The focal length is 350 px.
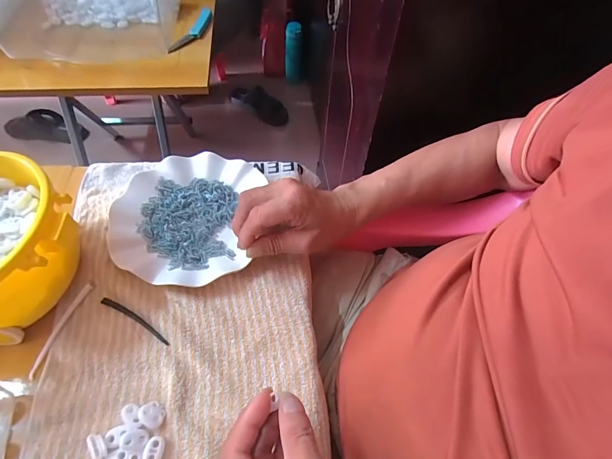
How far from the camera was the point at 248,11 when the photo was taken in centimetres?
129.8

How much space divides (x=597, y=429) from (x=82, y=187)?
536 mm

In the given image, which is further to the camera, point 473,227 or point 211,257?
point 473,227

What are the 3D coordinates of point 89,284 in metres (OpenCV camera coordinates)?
(-0.227, 0.058, 0.368)

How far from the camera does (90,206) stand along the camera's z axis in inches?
16.96

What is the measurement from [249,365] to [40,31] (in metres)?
0.734

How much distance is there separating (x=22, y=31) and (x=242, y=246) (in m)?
0.649

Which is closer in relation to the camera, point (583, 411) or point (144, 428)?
point (583, 411)

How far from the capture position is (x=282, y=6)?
1345 mm

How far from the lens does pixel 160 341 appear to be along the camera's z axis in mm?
343

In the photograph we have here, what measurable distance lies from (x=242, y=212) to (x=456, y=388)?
0.827ft

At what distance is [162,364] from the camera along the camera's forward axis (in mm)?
331

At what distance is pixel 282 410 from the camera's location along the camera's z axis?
24.9 centimetres

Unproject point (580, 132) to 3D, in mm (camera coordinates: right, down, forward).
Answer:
(193, -69, 247)

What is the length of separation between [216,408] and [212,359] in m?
0.043

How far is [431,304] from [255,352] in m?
0.173

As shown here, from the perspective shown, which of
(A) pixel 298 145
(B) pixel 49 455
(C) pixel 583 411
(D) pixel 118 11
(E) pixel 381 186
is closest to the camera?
(C) pixel 583 411

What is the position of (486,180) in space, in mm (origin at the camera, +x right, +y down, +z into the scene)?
(227, -61, 442)

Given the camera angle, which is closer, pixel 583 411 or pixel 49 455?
pixel 583 411

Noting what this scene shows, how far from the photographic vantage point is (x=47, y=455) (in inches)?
11.40

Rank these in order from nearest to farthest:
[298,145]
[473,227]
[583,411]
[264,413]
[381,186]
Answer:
[583,411]
[264,413]
[381,186]
[473,227]
[298,145]

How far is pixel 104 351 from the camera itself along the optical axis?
33.5cm

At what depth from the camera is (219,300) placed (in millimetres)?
370
